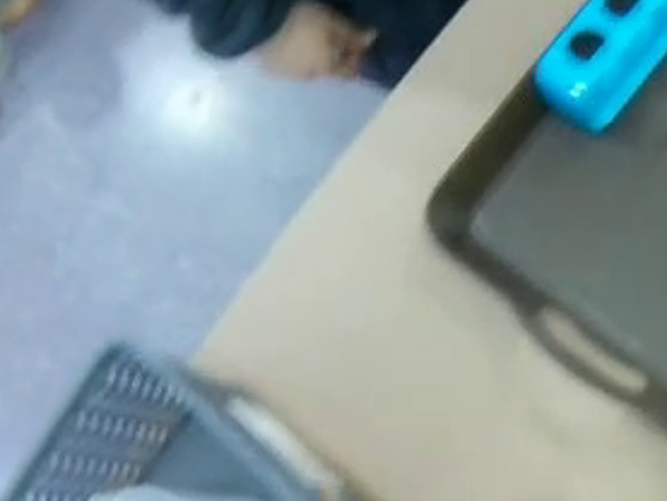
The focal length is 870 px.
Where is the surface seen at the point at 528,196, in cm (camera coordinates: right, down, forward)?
(12.7, -3.7, 56.8)

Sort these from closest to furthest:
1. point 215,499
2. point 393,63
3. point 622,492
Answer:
point 622,492 < point 215,499 < point 393,63

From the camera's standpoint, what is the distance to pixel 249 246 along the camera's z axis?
172.1 cm

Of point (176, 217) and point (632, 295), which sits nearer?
point (632, 295)

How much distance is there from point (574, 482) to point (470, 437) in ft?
0.241

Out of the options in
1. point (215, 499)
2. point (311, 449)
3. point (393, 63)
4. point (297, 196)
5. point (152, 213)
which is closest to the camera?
point (215, 499)

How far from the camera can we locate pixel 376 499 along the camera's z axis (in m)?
0.559

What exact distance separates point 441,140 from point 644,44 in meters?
0.157

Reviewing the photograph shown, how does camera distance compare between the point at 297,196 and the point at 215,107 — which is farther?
the point at 215,107

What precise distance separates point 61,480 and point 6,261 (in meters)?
1.584

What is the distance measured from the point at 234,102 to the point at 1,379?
0.820m

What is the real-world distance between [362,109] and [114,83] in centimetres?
67.9

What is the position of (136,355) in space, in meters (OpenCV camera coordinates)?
(-0.122, 0.061, 0.525)

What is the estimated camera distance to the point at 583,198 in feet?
1.809

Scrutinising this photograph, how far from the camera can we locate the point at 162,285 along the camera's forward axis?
1.790 metres

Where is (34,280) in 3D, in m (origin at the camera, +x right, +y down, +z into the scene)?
(-0.695, 0.054, 1.957)

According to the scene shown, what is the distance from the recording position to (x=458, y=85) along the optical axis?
61.6 centimetres

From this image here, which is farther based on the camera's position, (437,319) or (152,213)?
(152,213)

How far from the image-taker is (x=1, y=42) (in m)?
2.178

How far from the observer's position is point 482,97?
606 mm

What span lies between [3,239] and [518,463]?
5.862ft

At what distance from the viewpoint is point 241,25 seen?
726mm

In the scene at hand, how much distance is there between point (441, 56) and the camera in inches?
24.70
